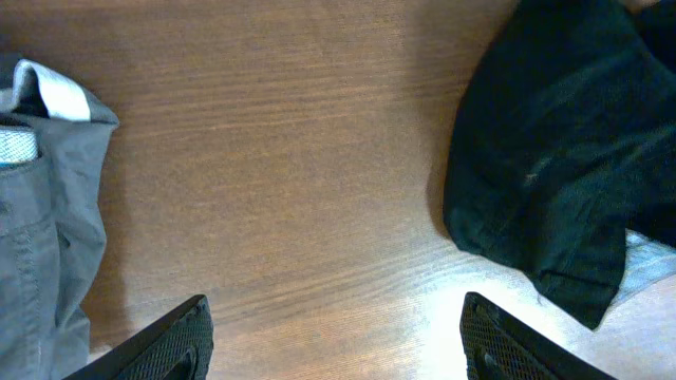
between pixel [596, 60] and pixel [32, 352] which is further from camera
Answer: pixel [596, 60]
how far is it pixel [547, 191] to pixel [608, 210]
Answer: 6.6cm
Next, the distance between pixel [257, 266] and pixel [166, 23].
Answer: 20.8cm
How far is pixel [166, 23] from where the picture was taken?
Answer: 26.3cm
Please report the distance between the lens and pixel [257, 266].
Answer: 29.8cm
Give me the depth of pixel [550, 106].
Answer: 29.3cm
